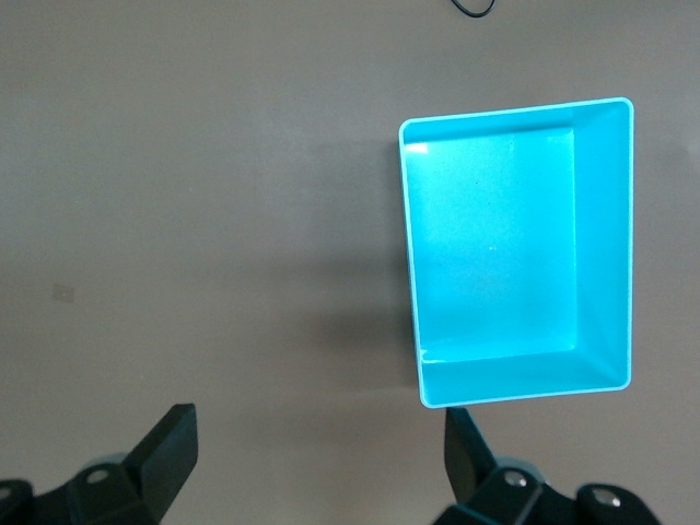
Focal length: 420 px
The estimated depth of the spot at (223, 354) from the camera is 58.4 centimeters.
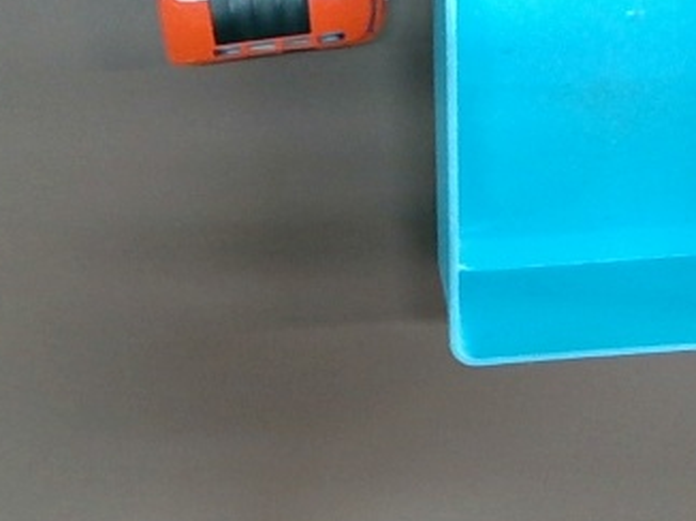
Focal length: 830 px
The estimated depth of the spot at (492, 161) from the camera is 51.5 centimeters.
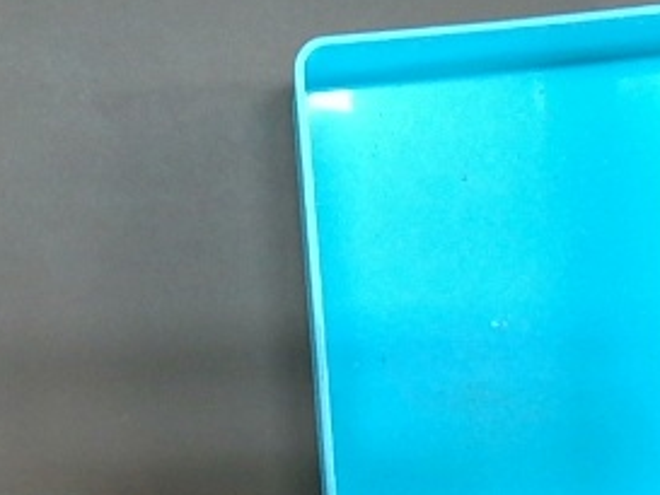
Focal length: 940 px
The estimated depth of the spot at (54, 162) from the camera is 54.0 centimeters.
